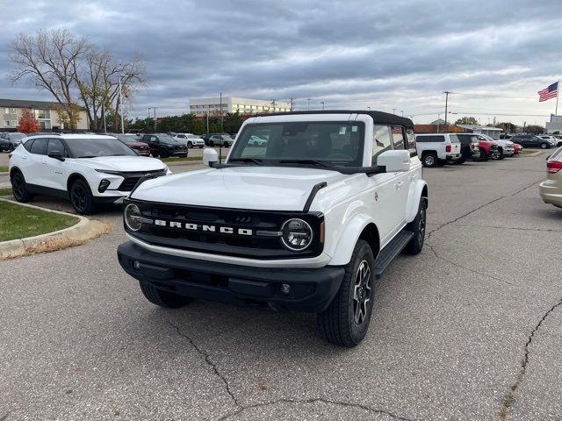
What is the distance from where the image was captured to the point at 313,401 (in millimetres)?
2865

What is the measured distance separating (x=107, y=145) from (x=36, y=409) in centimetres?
826

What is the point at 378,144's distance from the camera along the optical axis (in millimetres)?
4602

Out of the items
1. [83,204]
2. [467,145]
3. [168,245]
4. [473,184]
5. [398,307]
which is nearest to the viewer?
[168,245]

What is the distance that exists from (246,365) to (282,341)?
1.48 ft

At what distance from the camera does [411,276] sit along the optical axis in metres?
5.34

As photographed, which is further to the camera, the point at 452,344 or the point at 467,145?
the point at 467,145

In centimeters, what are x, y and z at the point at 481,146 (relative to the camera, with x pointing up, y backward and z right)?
(416, -2966, 1312)

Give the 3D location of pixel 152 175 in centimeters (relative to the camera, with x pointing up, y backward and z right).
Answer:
(32, -417, -118)

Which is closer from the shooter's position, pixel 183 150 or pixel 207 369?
pixel 207 369

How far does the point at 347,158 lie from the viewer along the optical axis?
4293 mm

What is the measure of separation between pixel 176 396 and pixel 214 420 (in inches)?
14.9

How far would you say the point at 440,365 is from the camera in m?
3.28

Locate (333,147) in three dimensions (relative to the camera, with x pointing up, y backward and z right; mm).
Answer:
(609, -4398, 507)

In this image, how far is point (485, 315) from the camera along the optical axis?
4.19 m

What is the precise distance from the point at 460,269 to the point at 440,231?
2.31 m

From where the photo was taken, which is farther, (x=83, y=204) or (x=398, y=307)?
(x=83, y=204)

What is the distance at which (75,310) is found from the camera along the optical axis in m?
4.31

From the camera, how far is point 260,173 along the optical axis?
397cm

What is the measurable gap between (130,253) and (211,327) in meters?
0.96

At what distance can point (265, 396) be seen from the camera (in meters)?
2.92

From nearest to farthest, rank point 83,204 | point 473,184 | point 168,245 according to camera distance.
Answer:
point 168,245
point 83,204
point 473,184

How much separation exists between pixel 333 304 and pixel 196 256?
3.44ft
